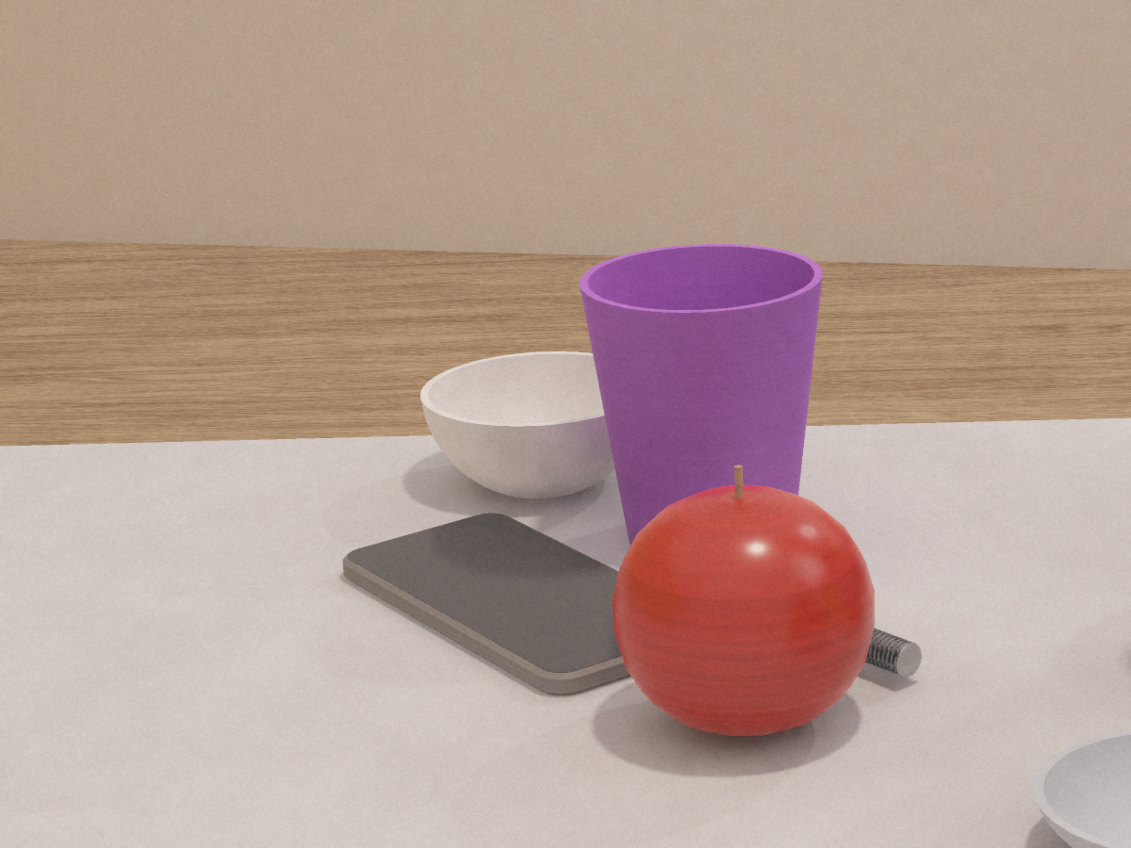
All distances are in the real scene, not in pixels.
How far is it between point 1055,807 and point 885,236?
298.6 centimetres

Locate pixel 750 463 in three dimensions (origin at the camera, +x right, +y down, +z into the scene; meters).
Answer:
(0.066, 0.014, 1.035)

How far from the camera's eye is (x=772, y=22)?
3729mm

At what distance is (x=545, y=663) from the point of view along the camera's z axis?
0.956m

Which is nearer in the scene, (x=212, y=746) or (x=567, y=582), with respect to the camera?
(x=212, y=746)

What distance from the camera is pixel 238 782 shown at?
0.902 metres

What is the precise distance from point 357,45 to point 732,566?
3095mm

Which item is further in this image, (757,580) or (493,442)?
(493,442)

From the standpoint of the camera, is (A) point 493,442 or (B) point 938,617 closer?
(B) point 938,617

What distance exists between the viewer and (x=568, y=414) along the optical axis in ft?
3.847

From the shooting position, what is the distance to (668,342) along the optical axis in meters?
1.012

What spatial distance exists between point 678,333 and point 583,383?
0.166 metres

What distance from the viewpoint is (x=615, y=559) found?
106.3cm

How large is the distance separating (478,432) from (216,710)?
0.618 ft

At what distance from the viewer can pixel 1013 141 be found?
12.108ft

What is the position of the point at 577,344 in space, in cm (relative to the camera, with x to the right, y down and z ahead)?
(1.4, -9.7, 353.0)

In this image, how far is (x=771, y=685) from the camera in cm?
87.8
